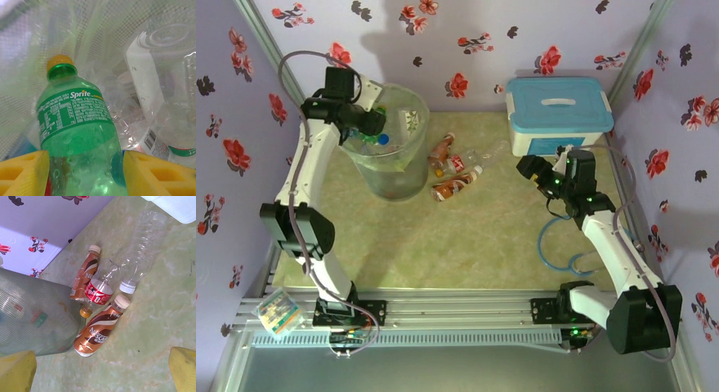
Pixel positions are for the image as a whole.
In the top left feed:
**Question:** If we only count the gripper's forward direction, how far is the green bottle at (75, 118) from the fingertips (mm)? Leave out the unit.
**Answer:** 19

